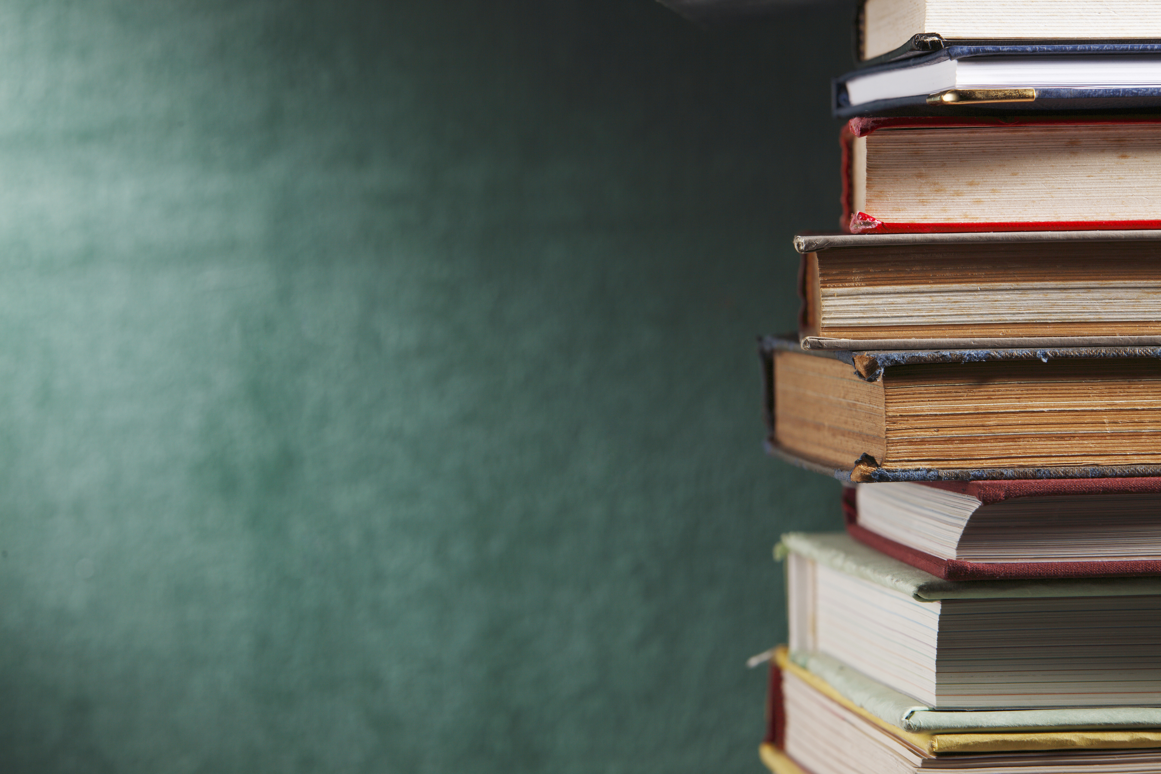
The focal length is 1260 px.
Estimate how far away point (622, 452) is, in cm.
51.3
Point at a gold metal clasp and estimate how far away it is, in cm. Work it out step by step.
Pixel: (981, 95)
Endpoints: (928, 98), (1034, 93)
Span in pixels = √((1034 - 928)² + (98 - 93)²) = 106 px
Real span ≈ 3.1 cm
Depth = focal length · real span / span in pixels = 1260 · 3.1 / 106 = 36.8 cm
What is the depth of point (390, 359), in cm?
50.4
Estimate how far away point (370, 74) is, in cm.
49.7
